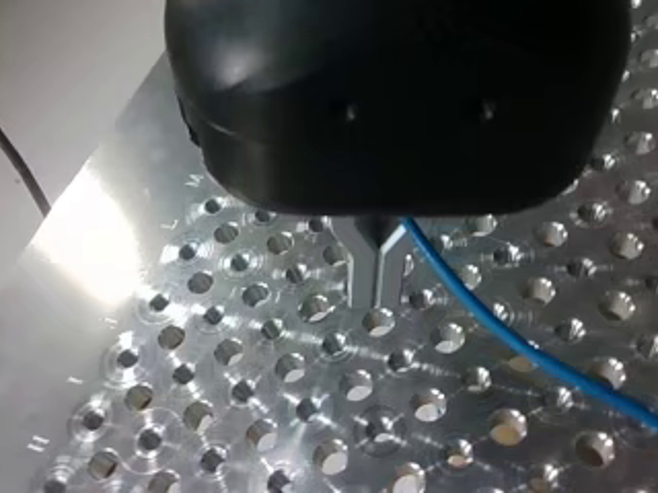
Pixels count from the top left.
Which one is deeper in the image, the surface at 348,450 or the surface at 194,167?
The surface at 194,167 is the more distant one.

Tell me how far into the scene the surface at 165,450 sits, measured from the camera.
The depth is 17.1 cm.

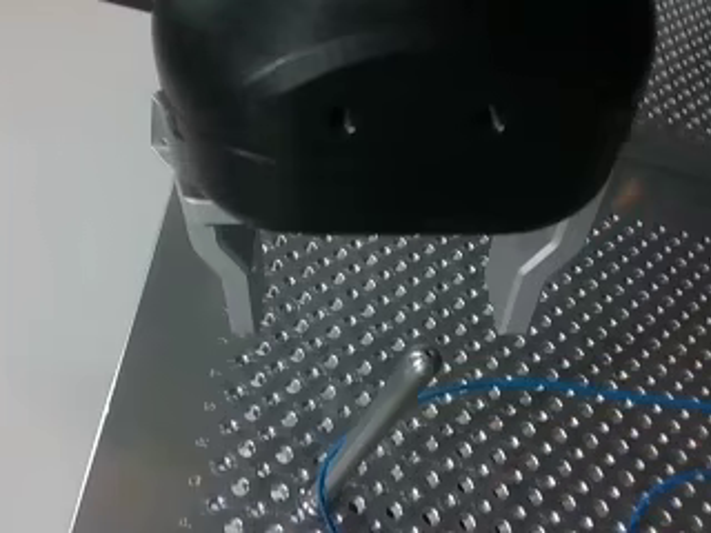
Which one is deeper in the image, the upright post seen at 383,405 or the surface at 67,196?
The surface at 67,196 is the more distant one.

Tell me how far into the scene the surface at 667,420 sits, measured from the camera.
The depth is 42.8 cm.

